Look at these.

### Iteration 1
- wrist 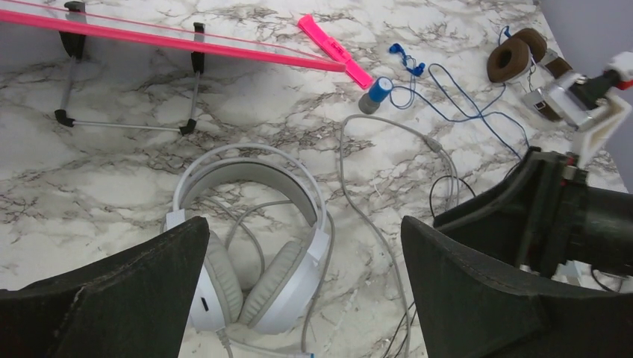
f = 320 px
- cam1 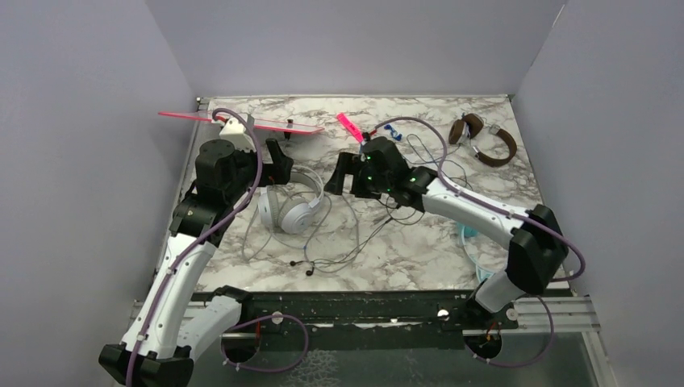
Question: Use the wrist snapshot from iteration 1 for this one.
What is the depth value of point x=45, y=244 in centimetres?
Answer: 35.0 centimetres


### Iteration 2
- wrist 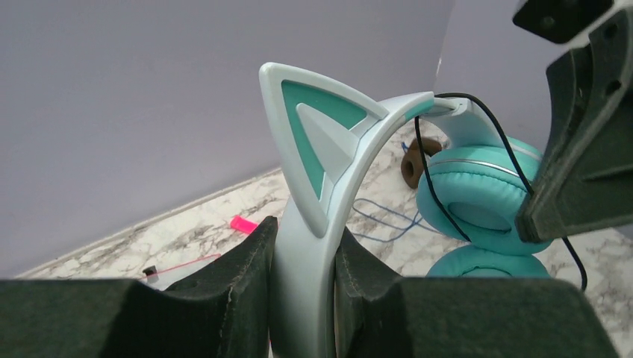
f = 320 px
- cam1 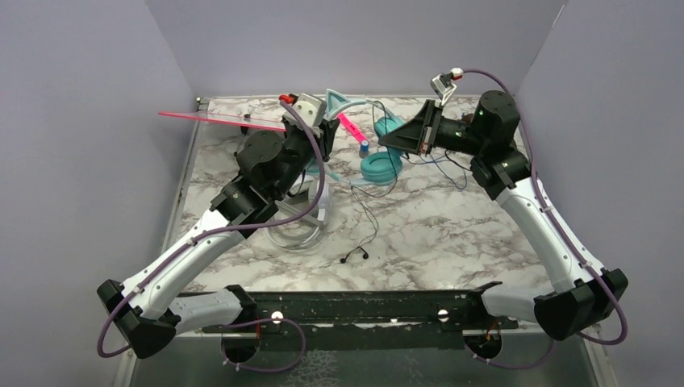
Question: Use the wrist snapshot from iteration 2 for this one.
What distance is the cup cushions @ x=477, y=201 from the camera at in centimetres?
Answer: 18.0 centimetres

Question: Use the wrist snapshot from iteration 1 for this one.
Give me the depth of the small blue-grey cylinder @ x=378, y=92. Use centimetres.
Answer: 48.2 centimetres

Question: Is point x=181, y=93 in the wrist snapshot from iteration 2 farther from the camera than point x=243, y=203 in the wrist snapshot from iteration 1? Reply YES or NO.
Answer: YES

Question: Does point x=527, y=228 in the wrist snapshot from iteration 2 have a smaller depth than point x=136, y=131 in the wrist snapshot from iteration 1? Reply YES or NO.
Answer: YES

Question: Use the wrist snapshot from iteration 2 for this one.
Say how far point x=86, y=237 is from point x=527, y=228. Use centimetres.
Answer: 74.6 centimetres

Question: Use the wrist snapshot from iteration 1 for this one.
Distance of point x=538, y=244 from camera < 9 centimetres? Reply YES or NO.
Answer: NO

